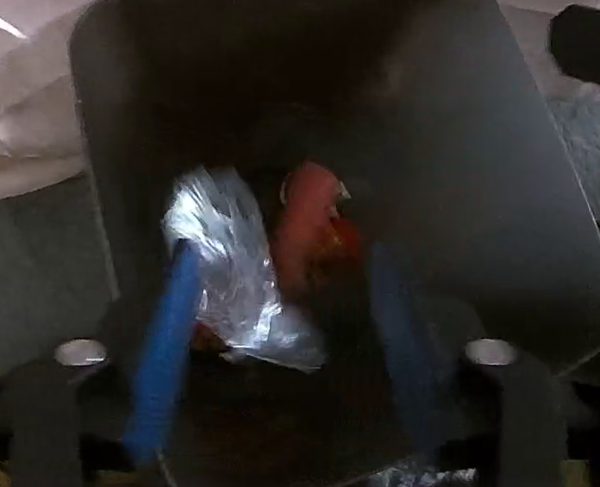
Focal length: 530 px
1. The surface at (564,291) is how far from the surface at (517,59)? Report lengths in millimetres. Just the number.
106
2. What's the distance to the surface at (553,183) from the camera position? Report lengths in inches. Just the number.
8.4
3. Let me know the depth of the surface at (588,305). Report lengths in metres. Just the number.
0.205
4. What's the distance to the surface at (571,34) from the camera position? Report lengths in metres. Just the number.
0.114
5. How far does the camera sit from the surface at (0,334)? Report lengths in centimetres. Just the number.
32.1
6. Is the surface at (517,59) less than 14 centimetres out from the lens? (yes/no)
No.
